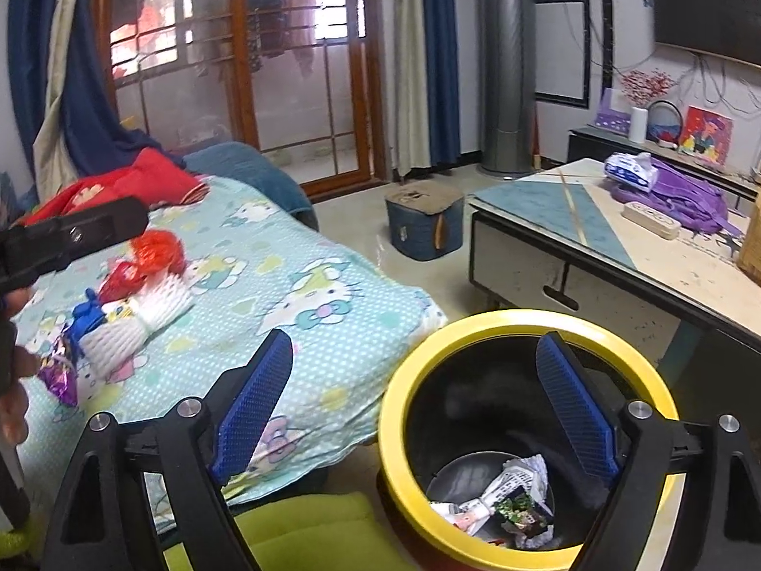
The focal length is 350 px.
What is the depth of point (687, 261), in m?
0.589
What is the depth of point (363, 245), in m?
1.597
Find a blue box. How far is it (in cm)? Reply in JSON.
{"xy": [425, 212], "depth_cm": 133.7}
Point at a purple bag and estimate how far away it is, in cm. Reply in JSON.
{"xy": [686, 199], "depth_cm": 75.8}
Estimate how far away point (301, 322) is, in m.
0.282
